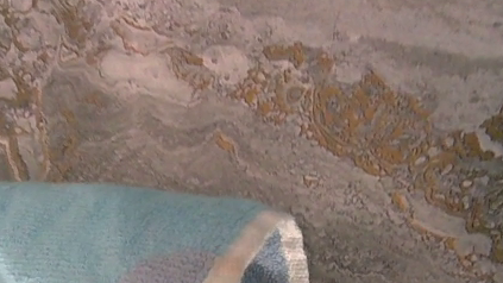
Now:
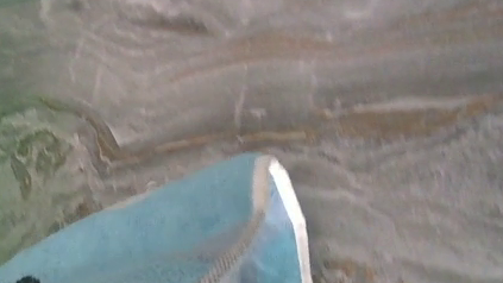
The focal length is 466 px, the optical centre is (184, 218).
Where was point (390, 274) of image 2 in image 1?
[355, 60]
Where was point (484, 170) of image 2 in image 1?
out of view
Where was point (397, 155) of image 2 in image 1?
out of view
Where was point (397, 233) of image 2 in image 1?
[370, 3]
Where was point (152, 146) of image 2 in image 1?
out of view
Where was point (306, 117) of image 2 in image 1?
out of view
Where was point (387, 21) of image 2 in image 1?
out of view
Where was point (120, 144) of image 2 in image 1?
out of view
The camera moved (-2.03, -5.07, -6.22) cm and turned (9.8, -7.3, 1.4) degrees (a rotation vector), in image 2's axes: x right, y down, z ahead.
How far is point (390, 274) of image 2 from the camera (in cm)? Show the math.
In image 1: (355, 60)
Lens distortion: small
Without the rotation = (355, 60) rotated by (-9.8, 7.3, -1.4) degrees = (414, 134)
Shift in y = 134 - 274 = -140 px
Pixels from centre = 134 - 218 = -84 px
Depth = (focal length · move down - pixels from centre · move ahead) / shift = (466 · (-5.07) - (-84) · (-6.22)) / (-140) = (-2362.62 - 522.48) / (-140) = -2885.1 / (-140) = 20.6 cm
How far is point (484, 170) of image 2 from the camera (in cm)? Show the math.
In image 1: out of view, so can't triangulate
Depth ≈ 19.7 cm
